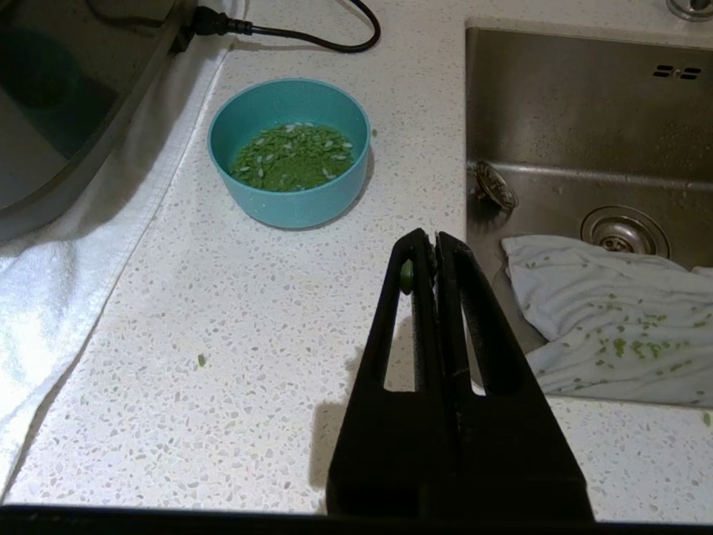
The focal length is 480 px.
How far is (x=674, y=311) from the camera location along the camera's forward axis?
47.6cm

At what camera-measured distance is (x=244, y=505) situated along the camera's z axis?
0.822ft

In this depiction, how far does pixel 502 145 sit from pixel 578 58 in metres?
0.124

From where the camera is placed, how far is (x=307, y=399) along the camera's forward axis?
0.900 ft

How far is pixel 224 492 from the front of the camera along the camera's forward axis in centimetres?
25.0

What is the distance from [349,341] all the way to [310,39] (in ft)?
0.915

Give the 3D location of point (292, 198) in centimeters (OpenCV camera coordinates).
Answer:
(-3.8, -4.2, 29.3)

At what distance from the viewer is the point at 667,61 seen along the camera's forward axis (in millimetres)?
460

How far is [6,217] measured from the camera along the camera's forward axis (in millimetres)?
262

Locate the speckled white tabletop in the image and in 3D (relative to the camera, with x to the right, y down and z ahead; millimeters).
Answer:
(266, 311), at (-56, 28, 304)

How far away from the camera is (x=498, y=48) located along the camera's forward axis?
0.472 meters

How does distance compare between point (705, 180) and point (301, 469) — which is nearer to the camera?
point (301, 469)

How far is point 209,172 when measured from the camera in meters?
0.359

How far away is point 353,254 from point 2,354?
21.1 centimetres

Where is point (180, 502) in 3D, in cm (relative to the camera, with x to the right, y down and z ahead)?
(-9.0, 12.1, 25.1)

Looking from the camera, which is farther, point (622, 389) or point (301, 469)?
point (622, 389)

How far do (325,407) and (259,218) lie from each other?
0.434 feet

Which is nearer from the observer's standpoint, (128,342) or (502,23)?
(128,342)
